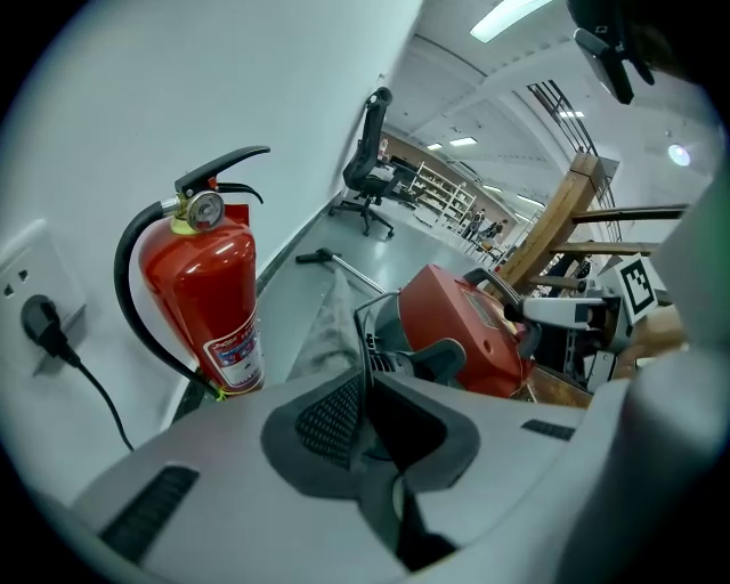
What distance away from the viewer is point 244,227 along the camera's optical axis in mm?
174

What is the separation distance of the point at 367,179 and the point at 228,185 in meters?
1.29

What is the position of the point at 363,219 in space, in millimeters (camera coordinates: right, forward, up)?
(-11, 1762, 734)

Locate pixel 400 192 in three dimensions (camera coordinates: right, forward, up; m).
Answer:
(0.303, 1.295, 0.794)

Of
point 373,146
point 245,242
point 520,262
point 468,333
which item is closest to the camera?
point 468,333

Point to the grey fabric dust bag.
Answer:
(325, 332)

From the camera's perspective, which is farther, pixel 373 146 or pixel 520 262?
pixel 373 146

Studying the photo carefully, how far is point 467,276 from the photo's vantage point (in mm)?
236

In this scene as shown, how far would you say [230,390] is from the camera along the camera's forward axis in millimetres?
256

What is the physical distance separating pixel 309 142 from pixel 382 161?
132.5 cm

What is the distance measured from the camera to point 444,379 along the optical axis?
11.8cm

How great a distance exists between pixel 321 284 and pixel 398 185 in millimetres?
1085

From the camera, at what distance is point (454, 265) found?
6.649 feet

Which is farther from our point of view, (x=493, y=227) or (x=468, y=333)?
(x=493, y=227)

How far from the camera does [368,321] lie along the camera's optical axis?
0.25m

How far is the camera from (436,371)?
12.5 centimetres

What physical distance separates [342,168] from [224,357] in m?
1.74

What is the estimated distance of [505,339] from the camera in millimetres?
159
